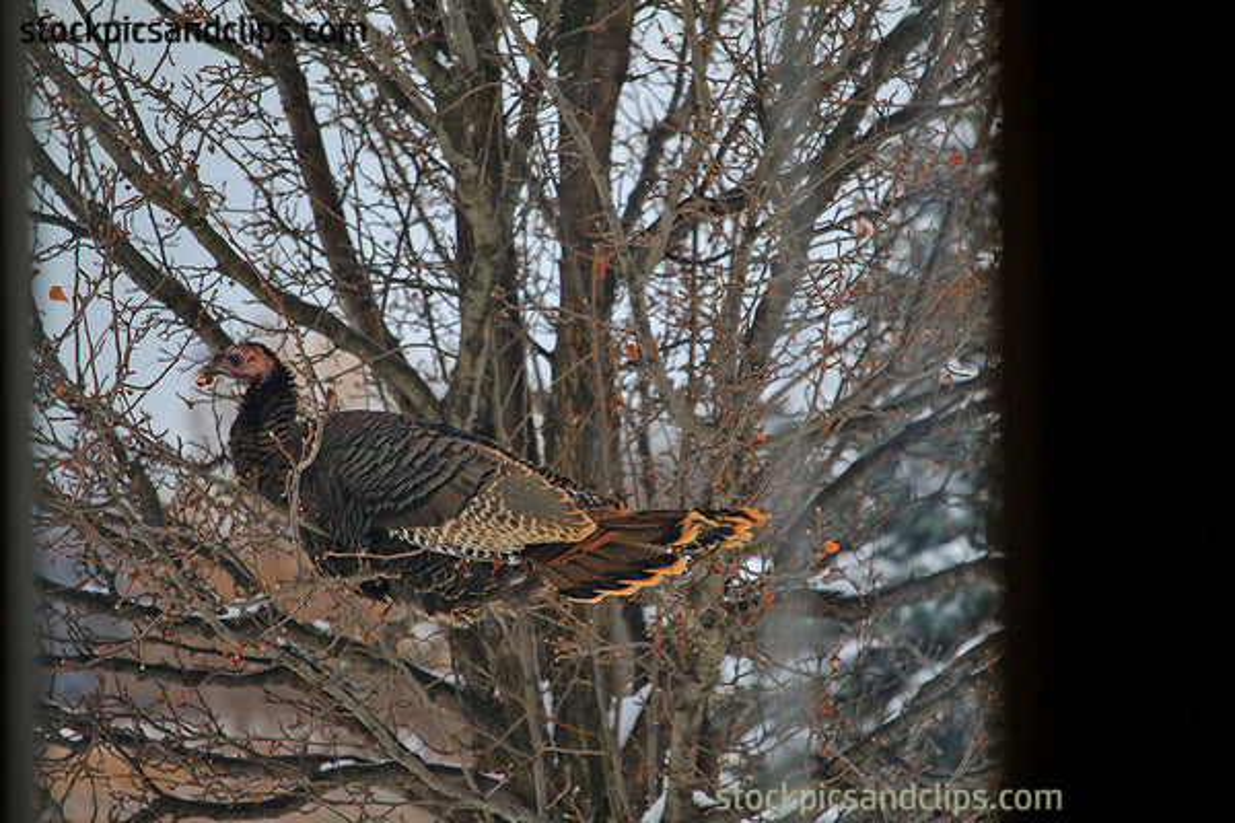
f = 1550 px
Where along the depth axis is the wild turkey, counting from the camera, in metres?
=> about 2.40 m
